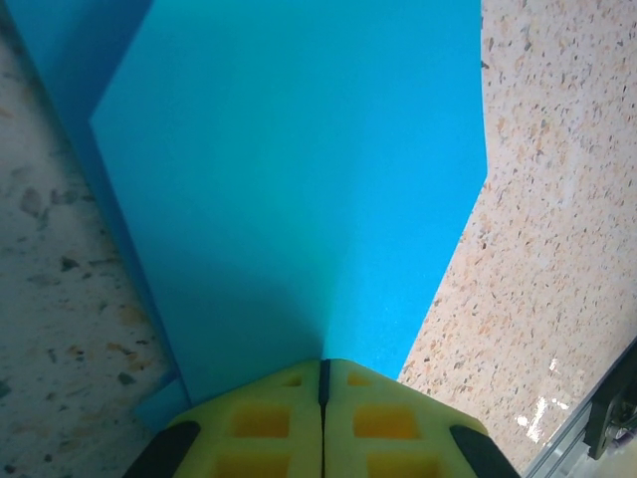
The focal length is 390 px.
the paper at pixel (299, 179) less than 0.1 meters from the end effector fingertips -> Yep.
